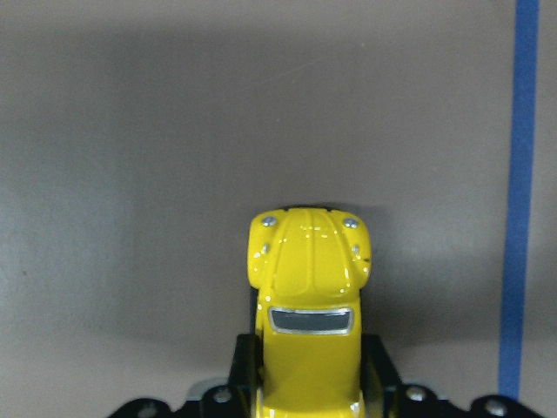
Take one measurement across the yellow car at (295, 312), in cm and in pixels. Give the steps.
Actual size: about 3.8 cm
Edges: (256, 312), (360, 312)
Size in the image = 360 - 256 = 104 px
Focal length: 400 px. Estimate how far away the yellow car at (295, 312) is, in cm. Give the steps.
Distance from the camera = focal length * actual size / size in the image = 400 * 3.8 / 104 = 14.6 cm
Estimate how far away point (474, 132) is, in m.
0.17
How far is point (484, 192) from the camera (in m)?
0.17
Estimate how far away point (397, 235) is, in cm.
17.5
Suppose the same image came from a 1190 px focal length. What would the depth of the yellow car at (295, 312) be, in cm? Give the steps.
Distance from the camera = focal length * actual size / size in the image = 1190 * 3.8 / 104 = 43.5 cm
